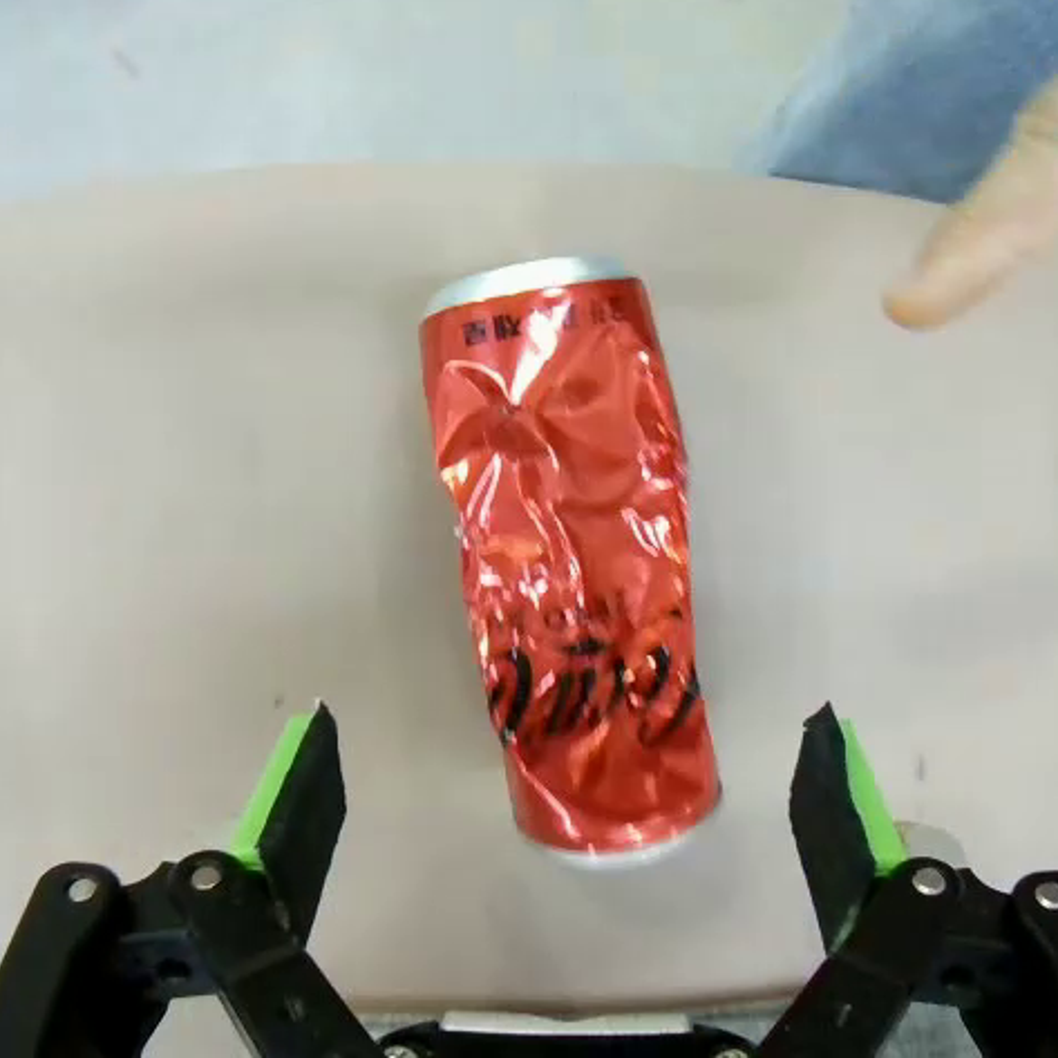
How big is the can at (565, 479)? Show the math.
Real size ~ 12.7 cm
Endpoints: (522, 265), (640, 851)
Apparent size = sqrt((640 - 522)**2 + (851 - 265)**2) = 598 px
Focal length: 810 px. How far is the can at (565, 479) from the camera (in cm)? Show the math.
Distance from the camera = focal length * real size / apparent size = 810 * 12.7 / 598 = 17.2 cm
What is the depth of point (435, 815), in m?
0.219
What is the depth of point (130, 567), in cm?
21.0
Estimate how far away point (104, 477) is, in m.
0.207
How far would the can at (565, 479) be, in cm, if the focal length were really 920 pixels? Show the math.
Distance from the camera = focal length * real size / apparent size = 920 * 12.7 / 598 = 19.5 cm
